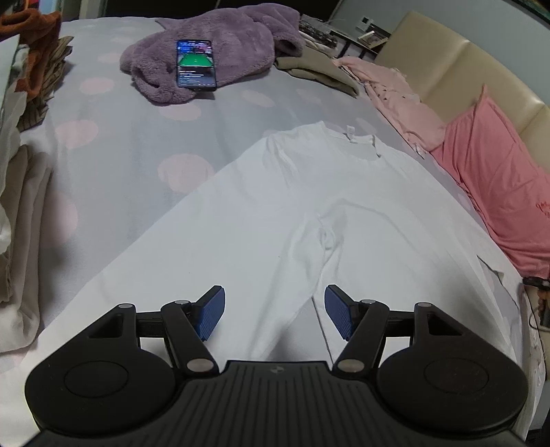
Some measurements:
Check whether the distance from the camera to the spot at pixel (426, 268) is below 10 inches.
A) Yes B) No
B
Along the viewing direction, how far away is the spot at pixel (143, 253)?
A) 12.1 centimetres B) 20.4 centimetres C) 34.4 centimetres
B
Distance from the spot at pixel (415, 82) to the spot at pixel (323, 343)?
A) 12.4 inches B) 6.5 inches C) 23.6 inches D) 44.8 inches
D
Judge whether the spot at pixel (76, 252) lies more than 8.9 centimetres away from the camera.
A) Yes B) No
A
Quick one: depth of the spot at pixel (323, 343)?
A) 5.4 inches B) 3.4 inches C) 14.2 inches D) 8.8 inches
D
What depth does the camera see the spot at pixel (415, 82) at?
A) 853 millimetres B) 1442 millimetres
A
